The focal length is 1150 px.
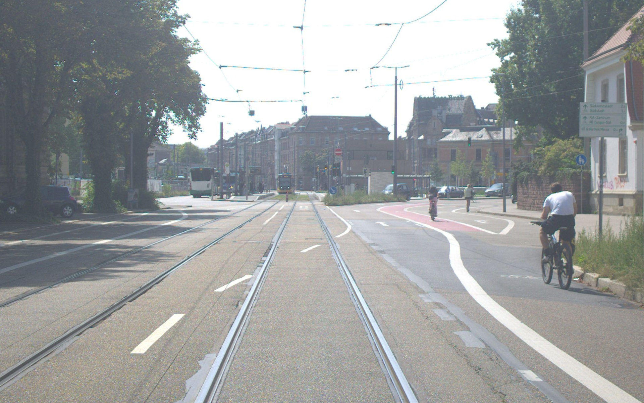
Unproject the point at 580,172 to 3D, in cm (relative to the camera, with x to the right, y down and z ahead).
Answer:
(1425, -135, 6280)

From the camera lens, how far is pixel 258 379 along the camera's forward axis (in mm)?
9081

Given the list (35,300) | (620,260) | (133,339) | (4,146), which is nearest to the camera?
(133,339)

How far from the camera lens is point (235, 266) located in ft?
68.6

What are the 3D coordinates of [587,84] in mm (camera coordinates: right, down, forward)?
(17043, -7165, 73309)

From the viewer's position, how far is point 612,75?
60.2 m

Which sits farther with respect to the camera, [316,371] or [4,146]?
[4,146]

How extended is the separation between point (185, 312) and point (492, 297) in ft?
15.1

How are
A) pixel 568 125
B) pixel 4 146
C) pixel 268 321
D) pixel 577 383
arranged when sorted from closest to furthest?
pixel 577 383
pixel 268 321
pixel 4 146
pixel 568 125

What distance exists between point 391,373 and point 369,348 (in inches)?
55.0

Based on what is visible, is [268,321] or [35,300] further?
[35,300]

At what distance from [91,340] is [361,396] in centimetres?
380

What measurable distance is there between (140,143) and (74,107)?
97.3 feet

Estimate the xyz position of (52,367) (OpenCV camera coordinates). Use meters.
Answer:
(-2.24, 1.41, 9.61)

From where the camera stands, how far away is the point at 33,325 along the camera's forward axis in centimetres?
1240

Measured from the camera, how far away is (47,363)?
978 cm

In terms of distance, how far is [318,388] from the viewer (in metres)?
8.70

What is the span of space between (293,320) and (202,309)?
158 cm

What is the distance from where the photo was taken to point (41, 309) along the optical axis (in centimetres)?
1382

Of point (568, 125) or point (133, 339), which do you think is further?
point (568, 125)

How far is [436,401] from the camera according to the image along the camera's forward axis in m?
8.21

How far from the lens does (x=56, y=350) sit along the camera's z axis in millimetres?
10566

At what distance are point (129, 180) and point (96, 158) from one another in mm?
10156
